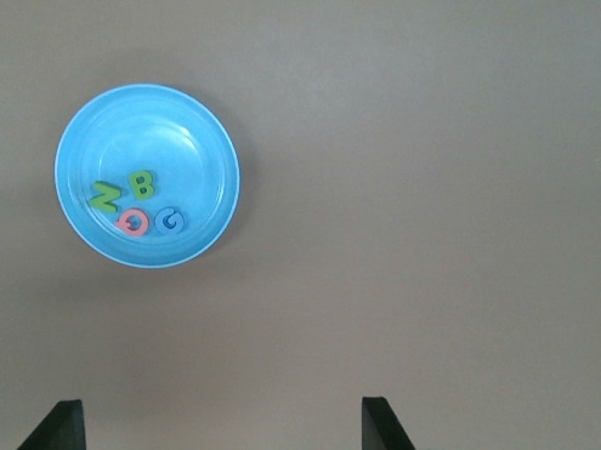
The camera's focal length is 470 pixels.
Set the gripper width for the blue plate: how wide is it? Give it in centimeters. 19.6 cm
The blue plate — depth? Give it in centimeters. 51.9 cm
